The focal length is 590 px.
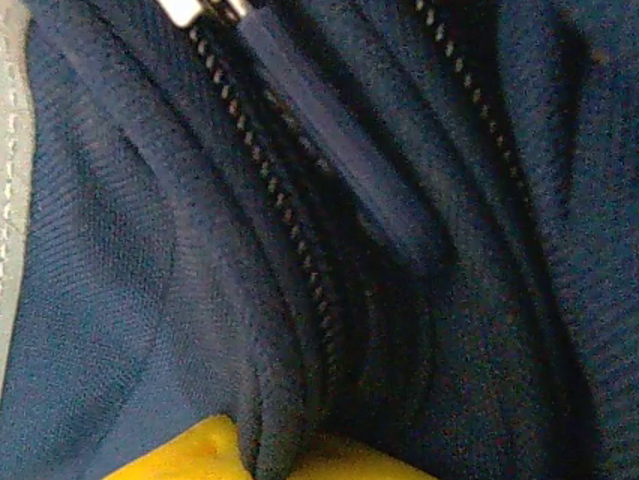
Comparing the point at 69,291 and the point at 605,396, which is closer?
the point at 605,396

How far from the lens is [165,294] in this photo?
88mm

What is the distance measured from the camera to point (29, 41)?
0.263ft

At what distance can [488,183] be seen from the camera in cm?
6.4

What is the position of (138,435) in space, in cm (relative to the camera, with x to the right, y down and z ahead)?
(-3.4, 3.6, 10.7)

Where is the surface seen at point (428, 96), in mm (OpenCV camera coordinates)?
(11, -15, 62)

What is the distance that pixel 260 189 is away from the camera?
65mm

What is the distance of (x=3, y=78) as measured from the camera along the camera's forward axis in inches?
3.29

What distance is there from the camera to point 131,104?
2.43 inches

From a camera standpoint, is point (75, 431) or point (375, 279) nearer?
point (375, 279)

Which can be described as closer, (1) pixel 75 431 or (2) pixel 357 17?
(2) pixel 357 17

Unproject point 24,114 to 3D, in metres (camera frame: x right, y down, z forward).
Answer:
(-0.045, -0.019, 0.086)

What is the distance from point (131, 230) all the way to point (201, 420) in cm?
3.3

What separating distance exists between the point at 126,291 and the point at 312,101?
0.156 ft

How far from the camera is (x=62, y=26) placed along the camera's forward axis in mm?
61

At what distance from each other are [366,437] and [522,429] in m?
0.023

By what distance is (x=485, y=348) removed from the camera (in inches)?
2.76

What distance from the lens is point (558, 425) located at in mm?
70

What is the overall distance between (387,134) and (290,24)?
16 mm

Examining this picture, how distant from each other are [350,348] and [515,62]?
3.8cm

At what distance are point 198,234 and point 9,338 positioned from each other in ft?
0.236
